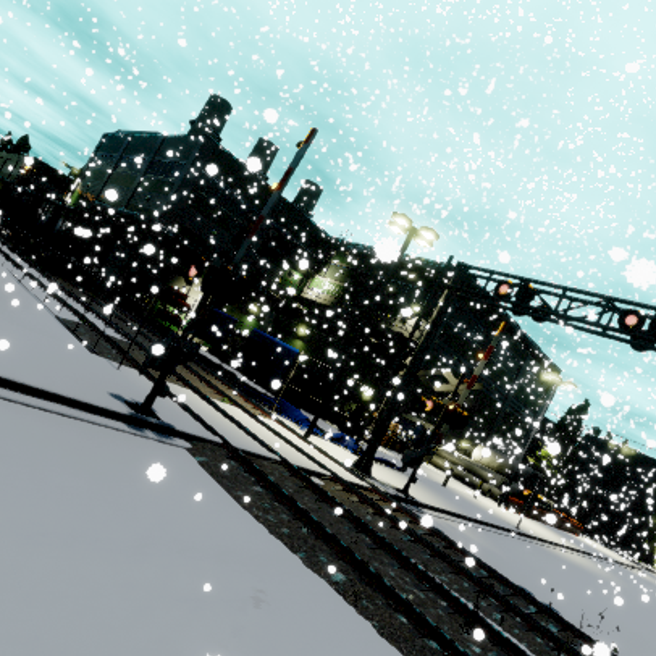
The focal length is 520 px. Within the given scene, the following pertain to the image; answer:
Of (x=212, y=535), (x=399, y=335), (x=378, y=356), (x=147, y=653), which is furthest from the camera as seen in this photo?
(x=378, y=356)

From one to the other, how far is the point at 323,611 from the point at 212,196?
39.7 metres

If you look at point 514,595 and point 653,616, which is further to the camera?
point 653,616

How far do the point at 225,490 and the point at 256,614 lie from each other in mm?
4163

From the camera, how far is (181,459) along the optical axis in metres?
10.7

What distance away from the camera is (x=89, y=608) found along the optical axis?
4.83m

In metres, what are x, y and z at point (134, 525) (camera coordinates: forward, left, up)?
(6.87, 2.56, -2.64)

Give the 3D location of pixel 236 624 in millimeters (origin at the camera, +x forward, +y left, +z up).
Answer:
(5791, 1021, -3350)

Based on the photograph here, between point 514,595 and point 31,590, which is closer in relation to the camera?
point 31,590

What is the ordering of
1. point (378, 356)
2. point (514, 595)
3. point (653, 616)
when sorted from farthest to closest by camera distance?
point (378, 356)
point (653, 616)
point (514, 595)

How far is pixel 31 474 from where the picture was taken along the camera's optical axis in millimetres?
6867

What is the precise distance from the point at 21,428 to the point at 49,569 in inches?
148

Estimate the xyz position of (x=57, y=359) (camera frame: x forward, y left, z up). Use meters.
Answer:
(12.60, 6.54, -0.79)

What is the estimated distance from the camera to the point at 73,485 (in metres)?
7.13

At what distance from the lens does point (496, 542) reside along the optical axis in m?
21.4

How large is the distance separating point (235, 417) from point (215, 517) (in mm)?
8685

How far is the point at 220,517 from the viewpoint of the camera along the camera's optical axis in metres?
8.69

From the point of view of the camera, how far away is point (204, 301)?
11917 mm

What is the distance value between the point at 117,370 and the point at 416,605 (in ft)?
33.7

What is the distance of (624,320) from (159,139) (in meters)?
43.5

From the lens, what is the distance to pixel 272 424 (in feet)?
65.4

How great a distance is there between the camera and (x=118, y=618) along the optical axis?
4907 mm

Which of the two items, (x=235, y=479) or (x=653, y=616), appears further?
(x=653, y=616)
